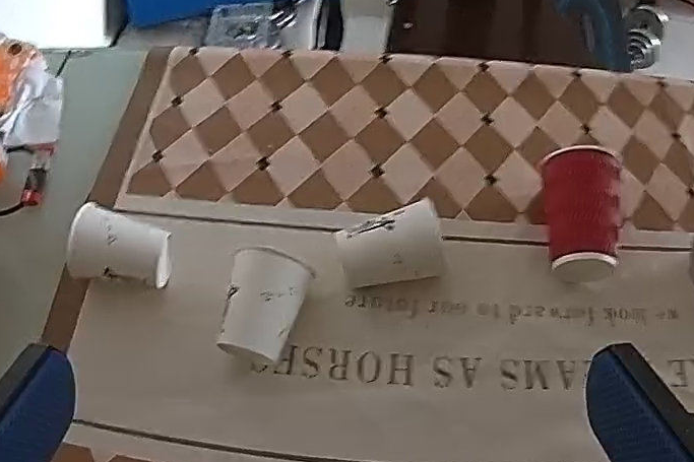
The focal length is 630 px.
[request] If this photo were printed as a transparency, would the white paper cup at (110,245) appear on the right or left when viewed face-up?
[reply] Left
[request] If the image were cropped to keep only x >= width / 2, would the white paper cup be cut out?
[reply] Yes
